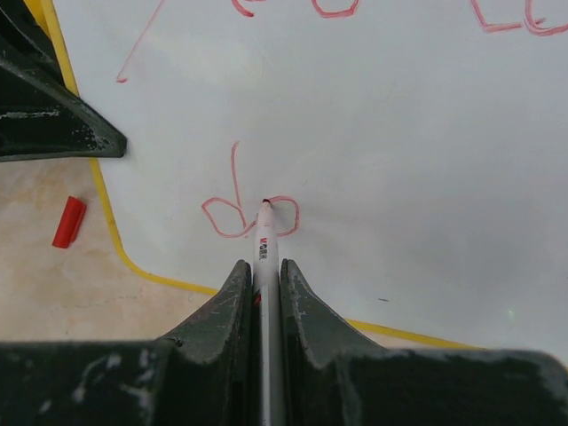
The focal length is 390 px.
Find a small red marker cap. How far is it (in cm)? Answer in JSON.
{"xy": [74, 209], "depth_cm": 30.7}
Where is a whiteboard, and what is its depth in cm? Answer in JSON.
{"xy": [444, 120], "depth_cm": 15.8}
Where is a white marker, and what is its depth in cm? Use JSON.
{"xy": [265, 281], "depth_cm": 13.1}
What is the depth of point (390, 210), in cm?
19.0
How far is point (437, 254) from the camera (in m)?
0.20
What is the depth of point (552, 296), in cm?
19.4
